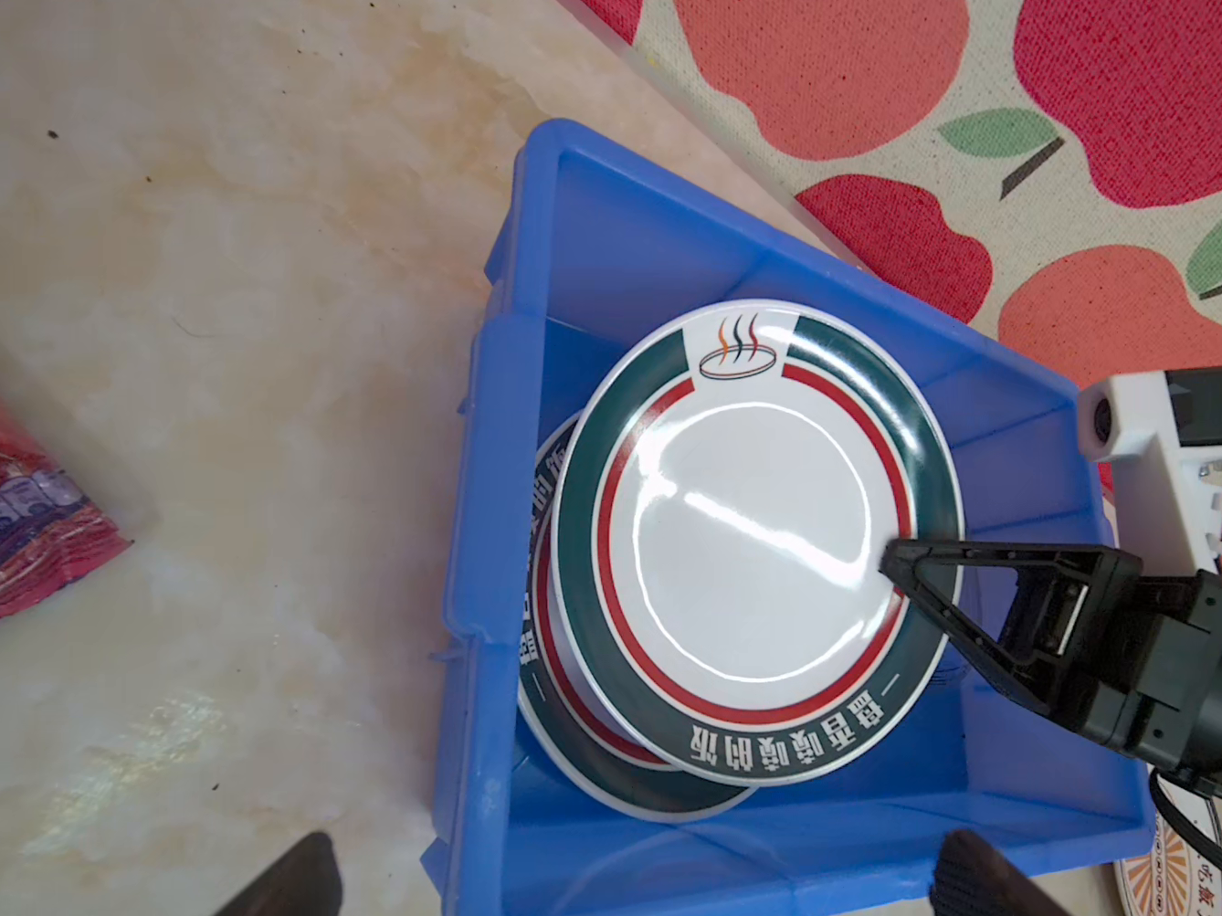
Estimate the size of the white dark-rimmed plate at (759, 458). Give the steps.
Real size ≈ 17.4 cm
Opposite edges: (716, 778), (792, 304)
Apparent size = √((792 − 716)² + (778 − 304)²) = 480 px
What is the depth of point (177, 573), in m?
0.21
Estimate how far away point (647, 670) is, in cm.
22.6
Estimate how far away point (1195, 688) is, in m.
0.21
